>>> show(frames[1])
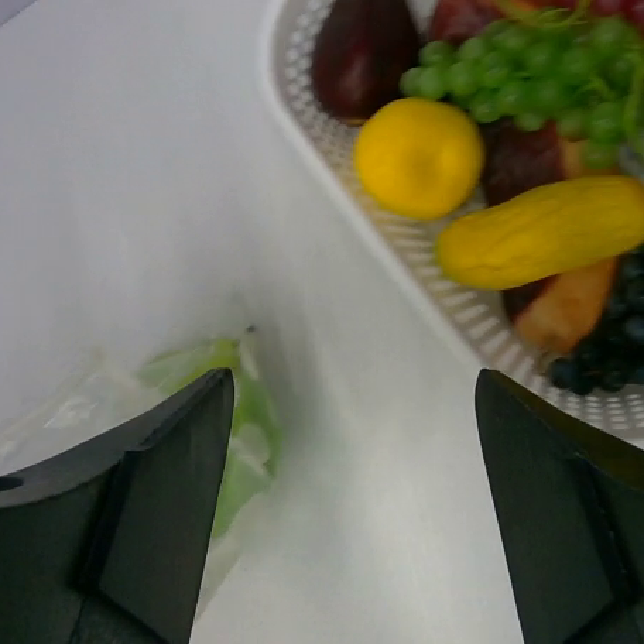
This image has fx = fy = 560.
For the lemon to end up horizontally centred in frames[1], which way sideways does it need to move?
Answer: left
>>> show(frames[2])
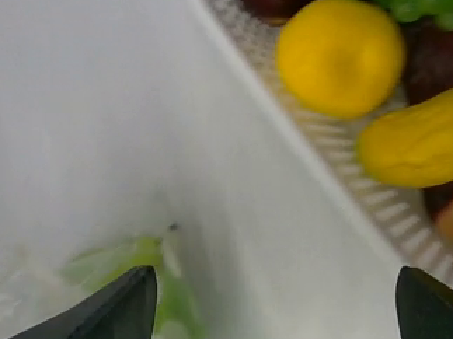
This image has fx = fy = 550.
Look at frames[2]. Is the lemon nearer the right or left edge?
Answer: right
